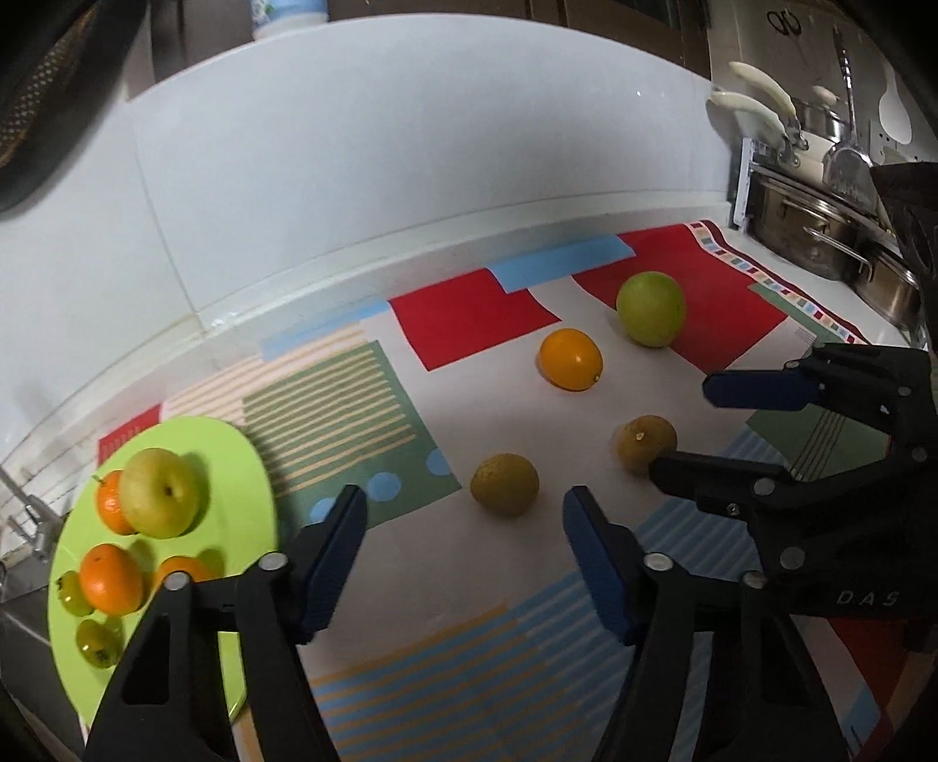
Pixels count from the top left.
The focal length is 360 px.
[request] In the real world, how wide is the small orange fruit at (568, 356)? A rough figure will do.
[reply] 4 cm
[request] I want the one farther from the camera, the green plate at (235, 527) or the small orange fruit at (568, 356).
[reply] the small orange fruit
